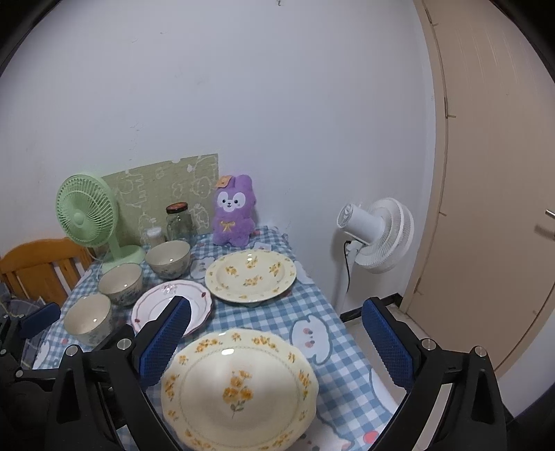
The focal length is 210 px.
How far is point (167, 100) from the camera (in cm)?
50.7
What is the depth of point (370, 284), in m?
1.132
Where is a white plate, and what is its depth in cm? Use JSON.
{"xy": [151, 304], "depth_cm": 39.1}
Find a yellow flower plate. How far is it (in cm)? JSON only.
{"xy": [239, 389], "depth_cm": 24.8}
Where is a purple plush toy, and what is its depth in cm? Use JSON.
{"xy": [234, 201], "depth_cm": 62.3}
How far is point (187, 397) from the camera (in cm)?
22.1
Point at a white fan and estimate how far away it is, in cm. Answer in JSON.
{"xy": [382, 232], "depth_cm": 68.0}
